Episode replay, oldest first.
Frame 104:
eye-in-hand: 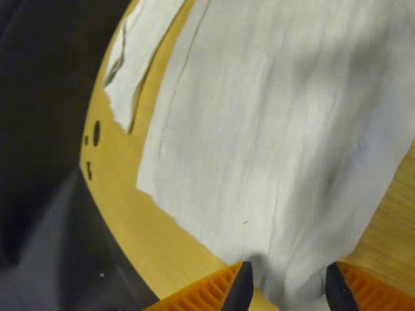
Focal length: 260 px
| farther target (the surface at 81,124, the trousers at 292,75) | the surface at 81,124 |
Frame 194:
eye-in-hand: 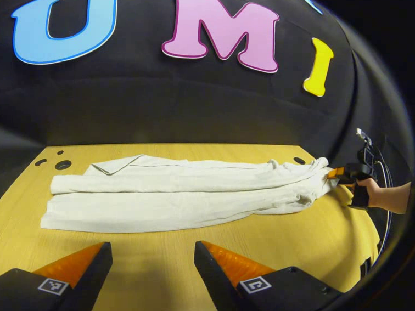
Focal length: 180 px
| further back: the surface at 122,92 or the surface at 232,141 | the surface at 232,141 |
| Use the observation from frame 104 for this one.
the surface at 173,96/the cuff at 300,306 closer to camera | the cuff at 300,306 |
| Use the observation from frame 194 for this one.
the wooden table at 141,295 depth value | 6.0 in |
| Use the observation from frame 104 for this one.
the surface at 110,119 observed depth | 17.5 in |
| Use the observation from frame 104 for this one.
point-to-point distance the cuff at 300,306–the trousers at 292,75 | 6.7 in |
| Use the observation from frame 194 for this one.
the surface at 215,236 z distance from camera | 11.2 in |
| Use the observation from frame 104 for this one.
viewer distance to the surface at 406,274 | 3.5 in |
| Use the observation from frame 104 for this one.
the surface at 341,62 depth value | 4.6 in |
